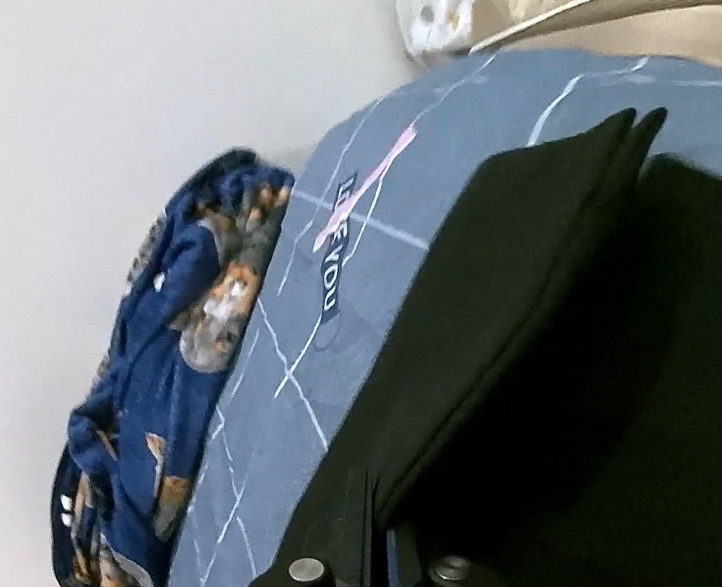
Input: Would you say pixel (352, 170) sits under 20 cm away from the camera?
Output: No
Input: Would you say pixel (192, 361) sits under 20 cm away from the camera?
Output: No
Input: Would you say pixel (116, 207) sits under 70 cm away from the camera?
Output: Yes
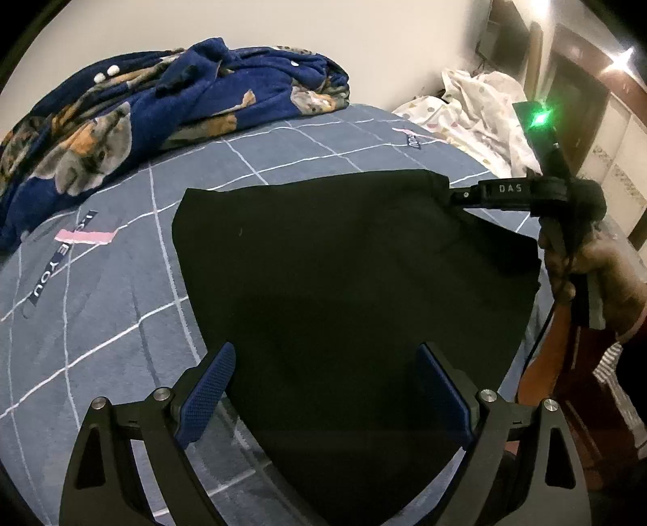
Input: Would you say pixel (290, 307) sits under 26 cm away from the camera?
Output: Yes
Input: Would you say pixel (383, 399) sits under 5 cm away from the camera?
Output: No
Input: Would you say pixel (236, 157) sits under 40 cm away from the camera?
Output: Yes
